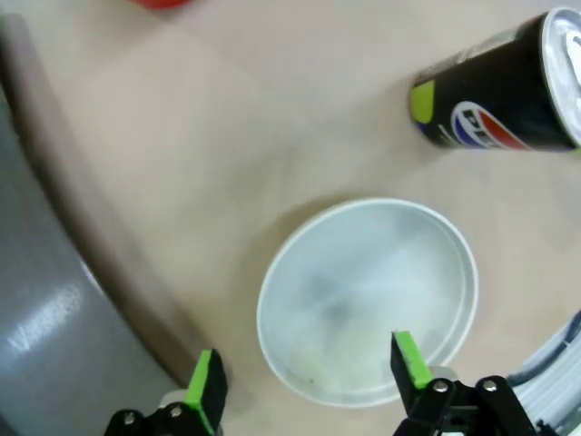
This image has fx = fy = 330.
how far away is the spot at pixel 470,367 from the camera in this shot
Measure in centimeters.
21.9 cm
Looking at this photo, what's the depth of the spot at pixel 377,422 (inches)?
8.9 in
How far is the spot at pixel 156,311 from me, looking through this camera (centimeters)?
18.0 cm
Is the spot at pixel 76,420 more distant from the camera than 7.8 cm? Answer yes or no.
yes
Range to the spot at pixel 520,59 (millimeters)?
80 mm
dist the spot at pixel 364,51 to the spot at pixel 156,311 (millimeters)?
194 mm
